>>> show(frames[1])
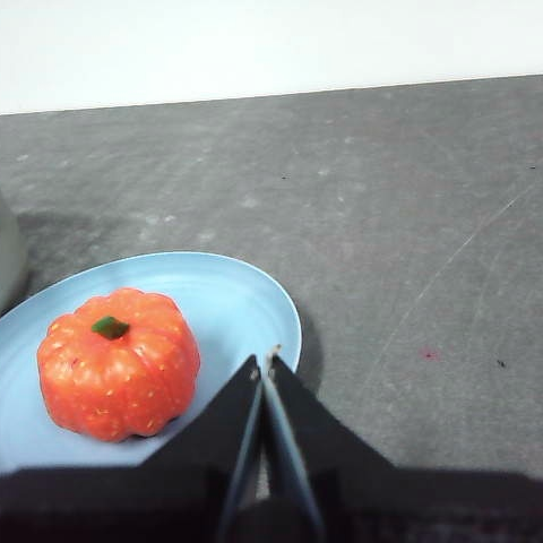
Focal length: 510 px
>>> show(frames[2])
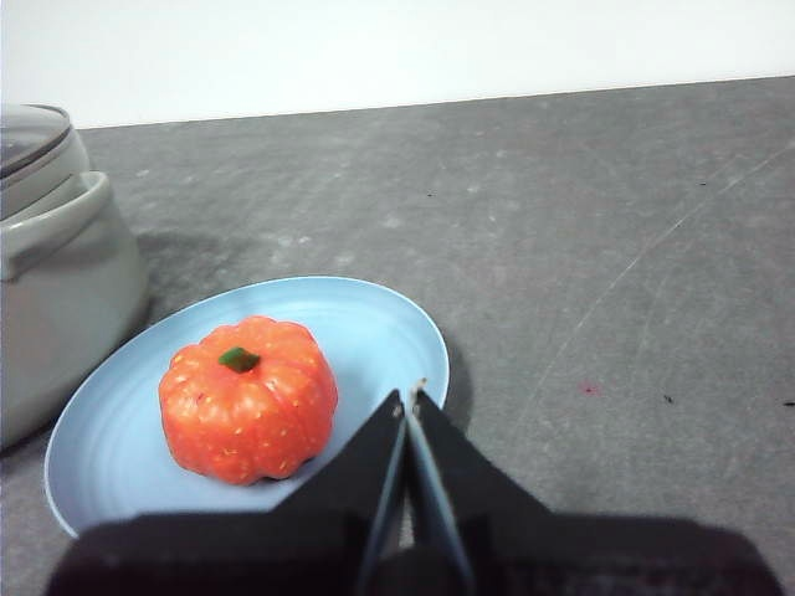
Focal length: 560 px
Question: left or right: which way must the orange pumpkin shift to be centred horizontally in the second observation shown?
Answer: right

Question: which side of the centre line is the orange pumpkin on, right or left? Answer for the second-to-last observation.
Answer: left

